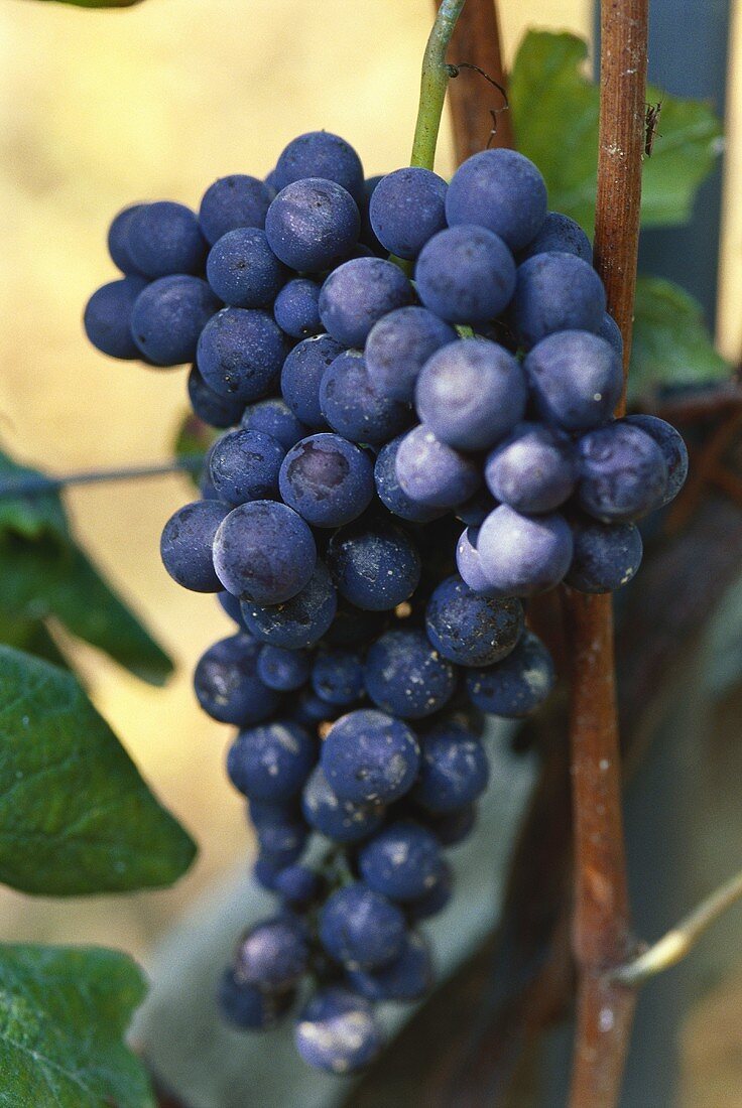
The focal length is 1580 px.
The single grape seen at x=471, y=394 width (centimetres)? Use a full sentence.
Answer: The single grape seen at x=471, y=394 is approximately 1.5 centimeters in width.
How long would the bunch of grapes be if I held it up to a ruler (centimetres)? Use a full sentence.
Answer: Judging from the image, the bunch of grapes is about 14.4 centimeters long.
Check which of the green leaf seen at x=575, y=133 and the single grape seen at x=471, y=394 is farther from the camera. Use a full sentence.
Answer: Of the green leaf seen at x=575, y=133 and the single grape seen at x=471, y=394, the camera is farther from the green leaf.
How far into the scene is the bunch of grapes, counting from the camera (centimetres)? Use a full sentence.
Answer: In camera coordinates, the bunch of grapes has a depth of 25.3 centimeters.
